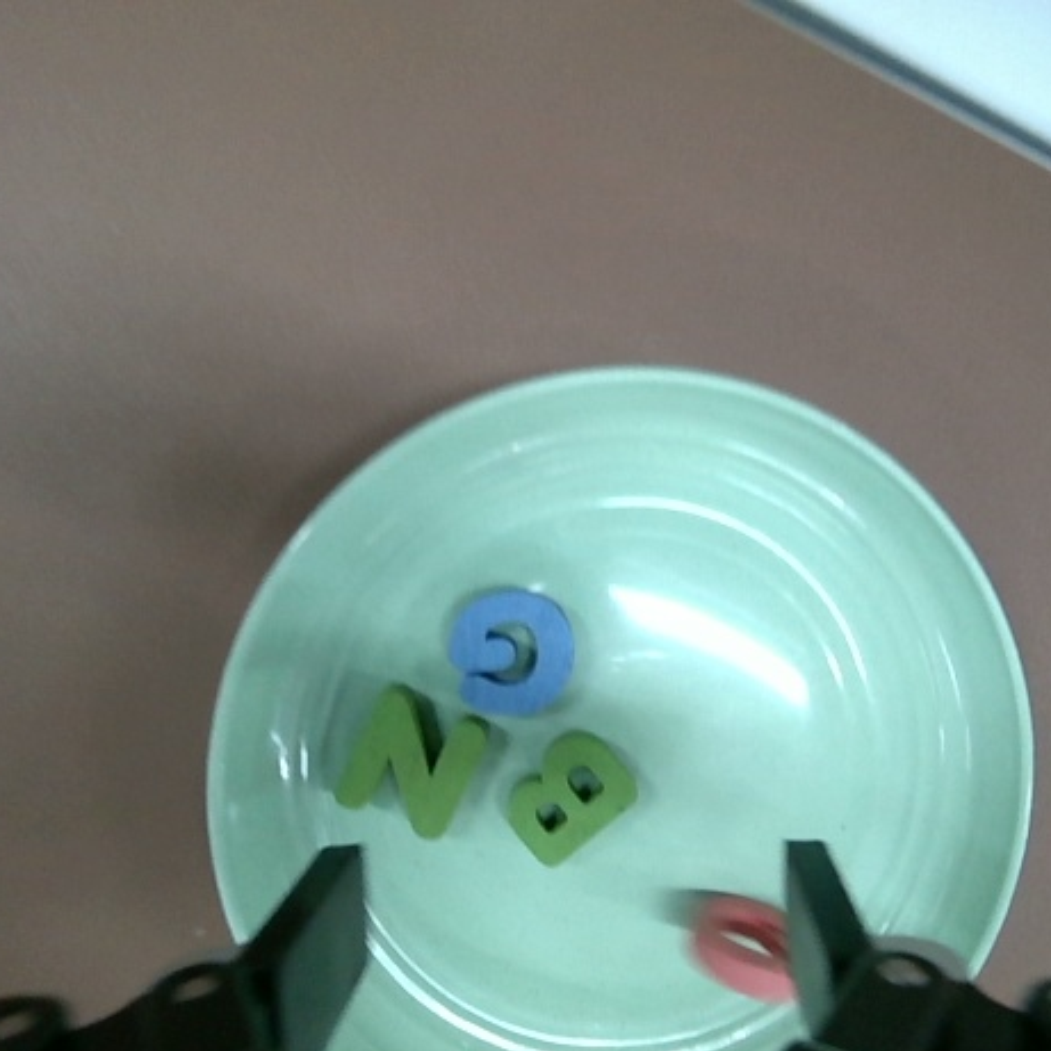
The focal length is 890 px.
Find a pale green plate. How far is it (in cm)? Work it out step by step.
Pixel: (801, 673)
Endpoints: (215, 730), (1029, 730)
Size in the image = 1029 - 215 = 814 px
Physical size ≈ 19.2 cm
Distance from the camera = focal length · physical size / size in the image = 890 · 19.2 / 814 = 21.0 cm
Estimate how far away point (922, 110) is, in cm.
23.8
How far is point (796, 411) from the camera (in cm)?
20.9
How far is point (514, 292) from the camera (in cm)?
22.4
